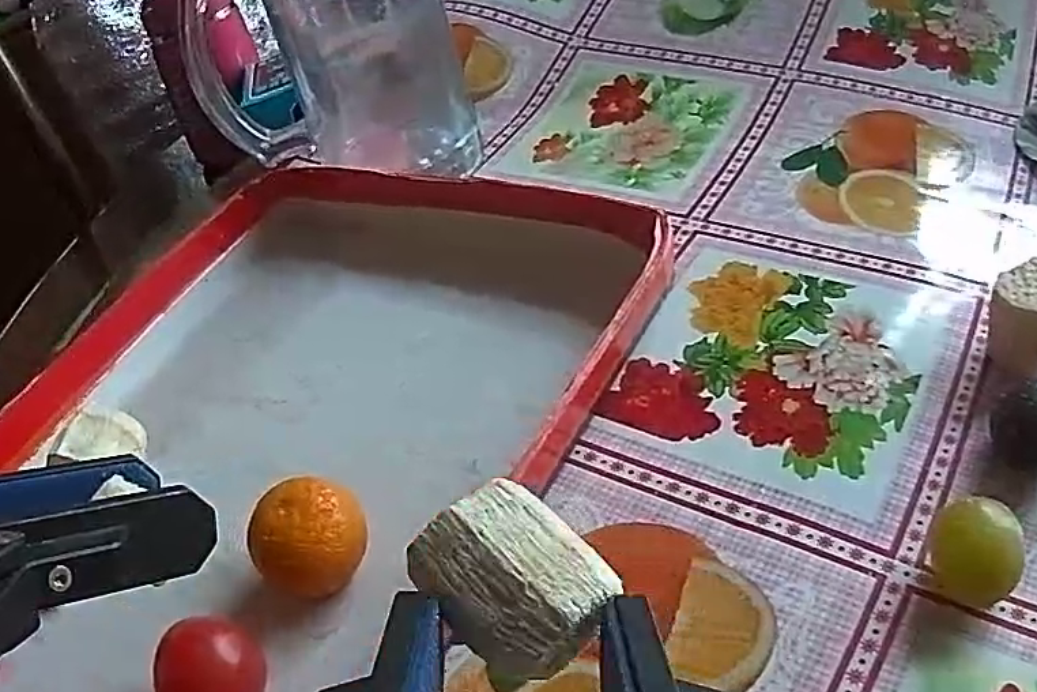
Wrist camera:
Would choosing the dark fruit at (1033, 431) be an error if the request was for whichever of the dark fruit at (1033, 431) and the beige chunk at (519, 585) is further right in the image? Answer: No
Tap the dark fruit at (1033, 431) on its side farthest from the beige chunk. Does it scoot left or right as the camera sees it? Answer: Left
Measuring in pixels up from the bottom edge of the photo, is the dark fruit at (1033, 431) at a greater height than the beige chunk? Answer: Yes
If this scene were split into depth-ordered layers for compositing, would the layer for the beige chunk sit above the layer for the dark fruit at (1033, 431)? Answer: Yes
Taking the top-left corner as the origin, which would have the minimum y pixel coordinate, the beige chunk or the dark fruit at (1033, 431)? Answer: The dark fruit
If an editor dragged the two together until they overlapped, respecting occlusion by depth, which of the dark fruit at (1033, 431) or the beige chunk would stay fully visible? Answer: The beige chunk
